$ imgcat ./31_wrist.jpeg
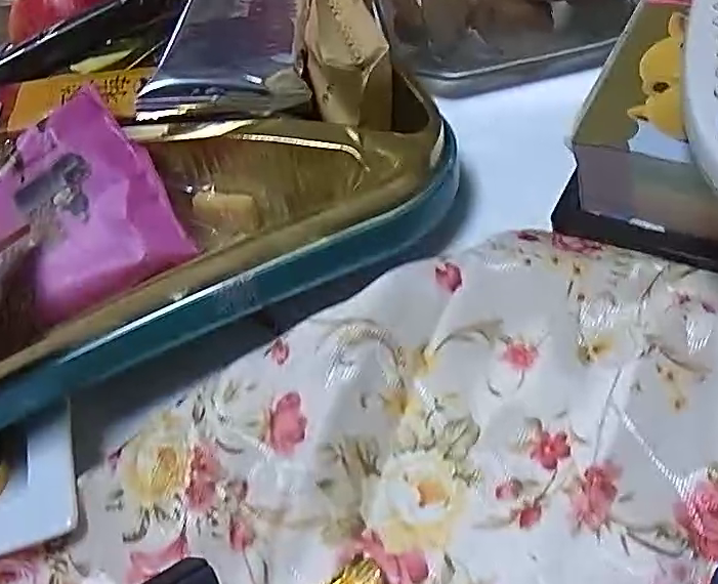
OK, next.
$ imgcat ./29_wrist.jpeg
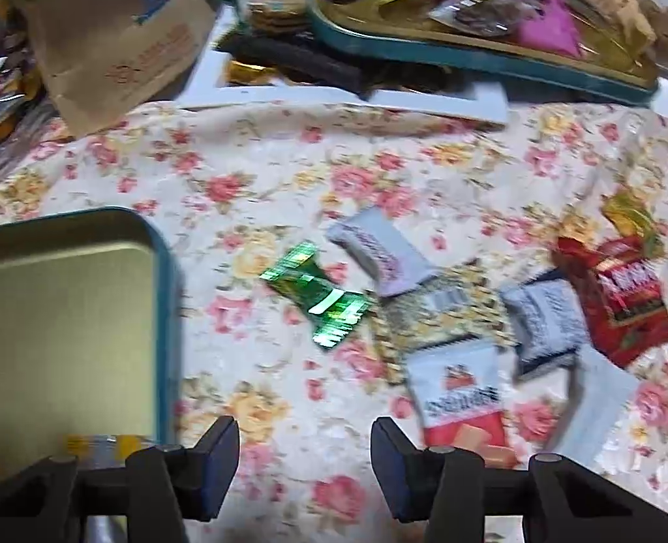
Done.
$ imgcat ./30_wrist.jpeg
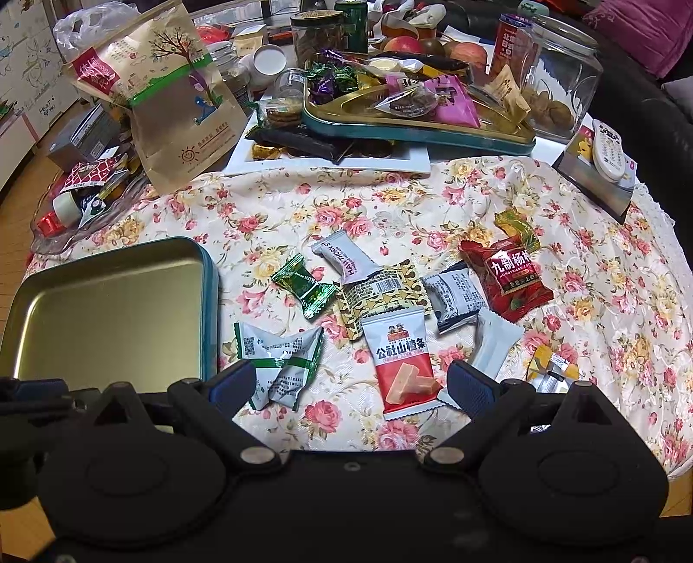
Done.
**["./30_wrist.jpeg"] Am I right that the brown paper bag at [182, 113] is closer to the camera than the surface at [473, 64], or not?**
yes

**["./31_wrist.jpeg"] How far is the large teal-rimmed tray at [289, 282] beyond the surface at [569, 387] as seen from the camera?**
1.4 inches

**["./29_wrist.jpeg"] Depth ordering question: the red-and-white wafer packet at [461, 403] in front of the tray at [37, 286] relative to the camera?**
yes

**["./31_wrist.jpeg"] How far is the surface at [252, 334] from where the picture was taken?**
10.2 inches

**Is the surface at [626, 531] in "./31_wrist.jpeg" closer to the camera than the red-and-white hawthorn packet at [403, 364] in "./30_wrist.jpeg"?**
yes

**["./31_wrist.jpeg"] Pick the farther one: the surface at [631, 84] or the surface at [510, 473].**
the surface at [631, 84]

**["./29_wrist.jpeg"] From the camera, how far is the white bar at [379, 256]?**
9.8 inches

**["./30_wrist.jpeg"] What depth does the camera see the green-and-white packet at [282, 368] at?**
8.0 inches

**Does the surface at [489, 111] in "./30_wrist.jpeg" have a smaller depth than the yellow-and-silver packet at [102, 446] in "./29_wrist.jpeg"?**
no

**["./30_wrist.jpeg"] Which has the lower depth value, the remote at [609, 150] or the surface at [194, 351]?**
the surface at [194, 351]

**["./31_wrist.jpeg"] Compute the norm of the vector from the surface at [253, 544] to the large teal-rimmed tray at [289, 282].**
3.3 inches

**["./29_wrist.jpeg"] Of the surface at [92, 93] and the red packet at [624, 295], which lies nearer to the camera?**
the red packet at [624, 295]

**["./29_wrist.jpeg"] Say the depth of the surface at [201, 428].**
8.9 inches

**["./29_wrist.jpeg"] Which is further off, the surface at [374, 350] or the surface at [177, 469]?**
the surface at [374, 350]

